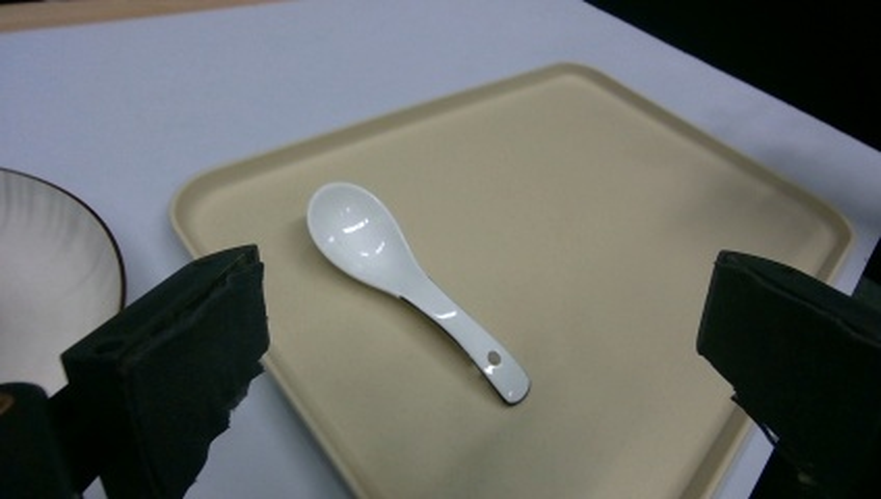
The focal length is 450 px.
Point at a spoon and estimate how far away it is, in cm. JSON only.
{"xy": [410, 281], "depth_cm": 22.0}
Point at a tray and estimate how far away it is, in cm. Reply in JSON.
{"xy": [643, 240], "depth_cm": 28.4}
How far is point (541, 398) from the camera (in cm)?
19.7
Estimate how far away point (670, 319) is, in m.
0.243
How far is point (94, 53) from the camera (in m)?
0.316
